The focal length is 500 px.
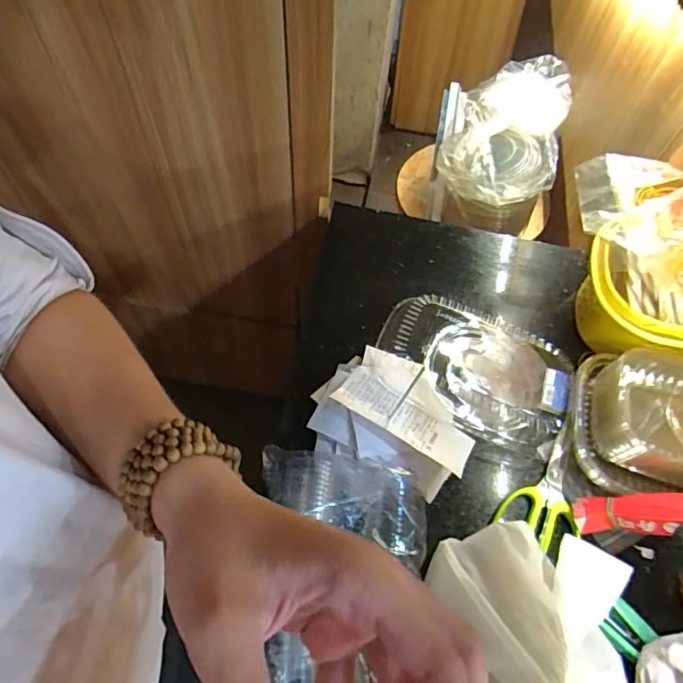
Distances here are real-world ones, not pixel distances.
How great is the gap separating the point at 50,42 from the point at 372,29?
99.6cm

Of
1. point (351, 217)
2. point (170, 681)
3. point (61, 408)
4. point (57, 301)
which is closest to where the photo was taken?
point (61, 408)

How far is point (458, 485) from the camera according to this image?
54.1 cm

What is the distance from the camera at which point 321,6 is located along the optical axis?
48.3 cm

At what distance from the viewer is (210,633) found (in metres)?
0.169

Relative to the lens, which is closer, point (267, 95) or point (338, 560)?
point (338, 560)

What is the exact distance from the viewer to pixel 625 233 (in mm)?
498

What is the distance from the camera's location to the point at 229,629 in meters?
0.169

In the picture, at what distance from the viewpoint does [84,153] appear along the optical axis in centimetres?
71.8

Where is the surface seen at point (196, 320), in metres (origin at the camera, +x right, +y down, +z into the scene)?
(-0.297, -0.044, 1.033)

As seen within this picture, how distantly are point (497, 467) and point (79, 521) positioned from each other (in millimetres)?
428

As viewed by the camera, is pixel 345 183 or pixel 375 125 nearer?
pixel 375 125

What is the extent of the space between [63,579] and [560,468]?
48.2 cm

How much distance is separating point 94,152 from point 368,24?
940 millimetres

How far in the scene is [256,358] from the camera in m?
1.054

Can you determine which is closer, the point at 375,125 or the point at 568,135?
the point at 568,135

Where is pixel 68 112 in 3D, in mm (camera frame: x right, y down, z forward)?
(-358, -299, 660)

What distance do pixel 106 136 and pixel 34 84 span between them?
0.094 metres

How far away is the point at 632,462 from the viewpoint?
0.513 metres

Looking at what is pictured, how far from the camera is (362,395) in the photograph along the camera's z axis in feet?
1.770

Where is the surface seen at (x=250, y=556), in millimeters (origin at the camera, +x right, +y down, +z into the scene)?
(-35, 83, 194)

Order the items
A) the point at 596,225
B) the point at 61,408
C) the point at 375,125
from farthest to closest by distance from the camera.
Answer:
the point at 375,125
the point at 596,225
the point at 61,408

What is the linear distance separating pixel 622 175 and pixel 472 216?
315mm
